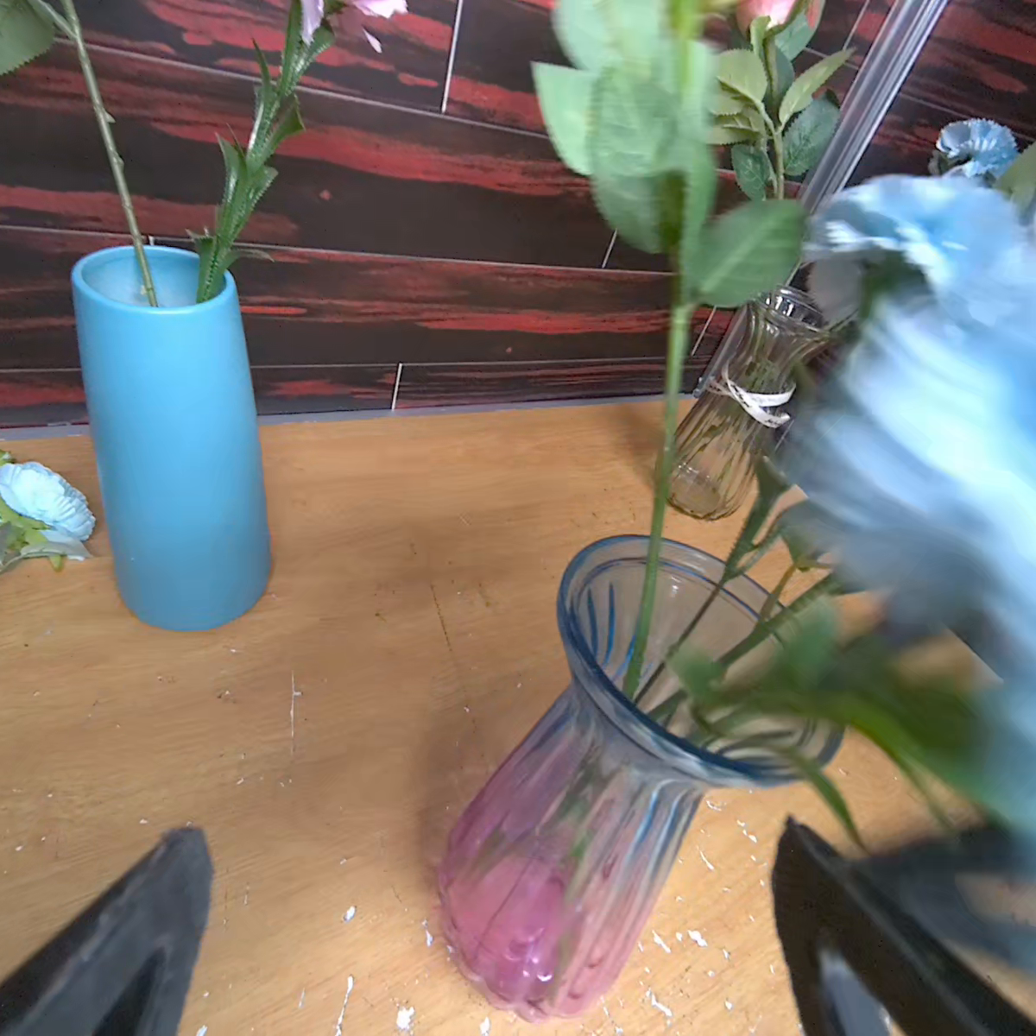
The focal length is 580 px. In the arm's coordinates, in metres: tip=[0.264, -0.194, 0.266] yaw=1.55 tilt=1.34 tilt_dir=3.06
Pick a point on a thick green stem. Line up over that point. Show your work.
Thick green stem: at (679, 350)
Where the gripper would land: below the picture
Error right in the picture ≈ 0.066 m
Error up in the picture ≈ 0.151 m
Picture right, in the arm's axes = (cos(yaw), sin(yaw)) = (cos(1.55), sin(1.55)) = (0.021, 1.000)
Picture up, in the arm's axes = (-sin(yaw), cos(yaw)) = (-1.000, 0.021)
Move = error right * picture right + error up * picture up = 0.066 * (0.021, 1.000) + 0.151 * (-1.000, 0.021) = (-0.150, 0.069) m
Goal = tip + move = (0.264, -0.194) + (-0.150, 0.069) = (0.114, -0.125) m
Distance to move = sqrt((-0.150)^2 + 0.069^2) = 0.165 m
Lined up already (within 0.02 m)? 0.165 >= 0.02, so no
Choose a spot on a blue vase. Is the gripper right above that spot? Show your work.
Blue vase: at (167, 364)
Where the gripper would land: below the picture
Error right in the picture ≈ -0.140 m
Error up in the picture ≈ 0.223 m
Picture right, in the arm's axes = (cos(yaw), sin(yaw)) = (cos(1.55), sin(1.55)) = (0.021, 1.000)
Picture up, in the arm's axes = (-sin(yaw), cos(yaw)) = (-1.000, 0.021)
Move = error right * picture right + error up * picture up = -0.140 * (0.021, 1.000) + 0.223 * (-1.000, 0.021) = (-0.226, -0.135) m
Goal = tip + move = (0.264, -0.194) + (-0.226, -0.135) = (0.038, -0.329) m
Distance to move = sqrt((-0.226)^2 + (-0.135)^2) = 0.263 m
Lined up (within 0.02 m)? 0.263 >= 0.02, so no
